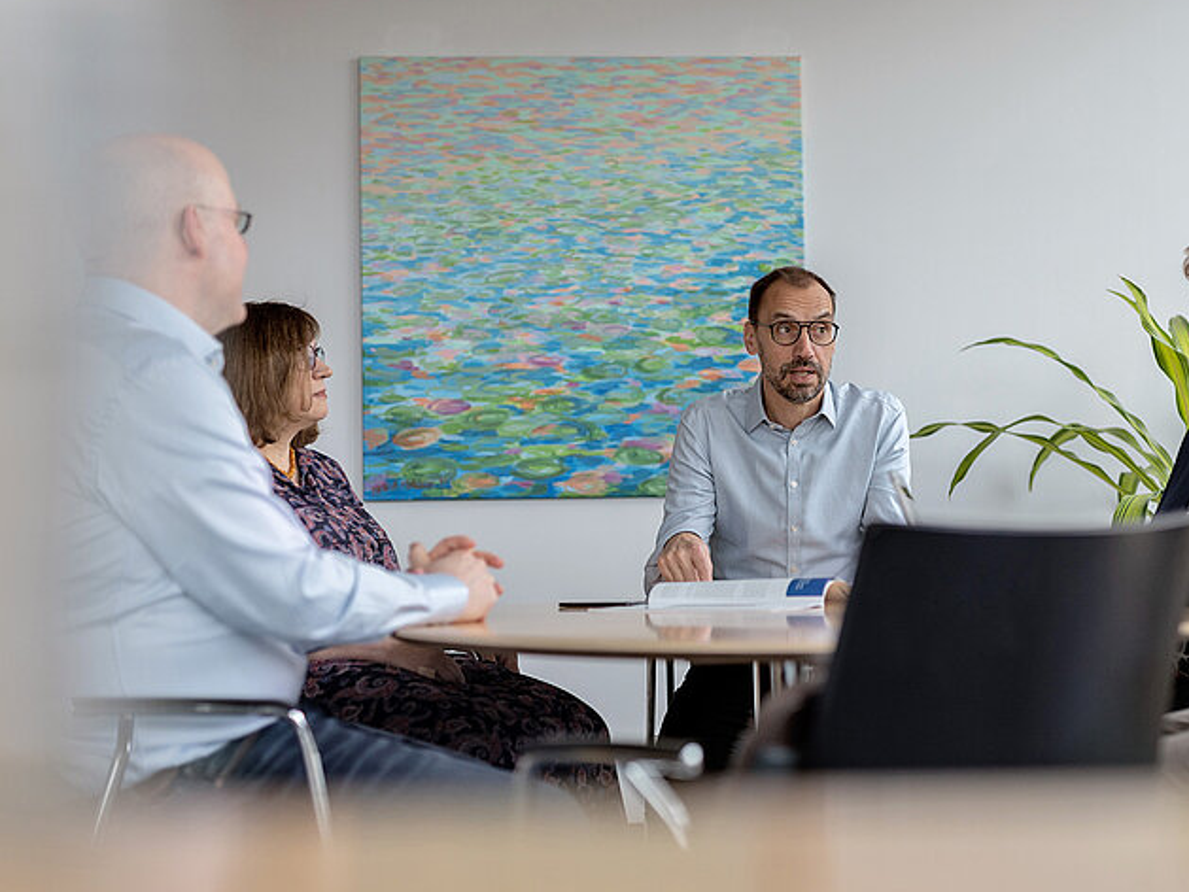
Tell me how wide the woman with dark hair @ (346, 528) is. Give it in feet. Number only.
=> 1.3
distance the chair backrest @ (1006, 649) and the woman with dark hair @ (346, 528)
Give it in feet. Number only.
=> 6.1
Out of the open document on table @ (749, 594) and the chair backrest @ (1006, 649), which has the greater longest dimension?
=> chair backrest
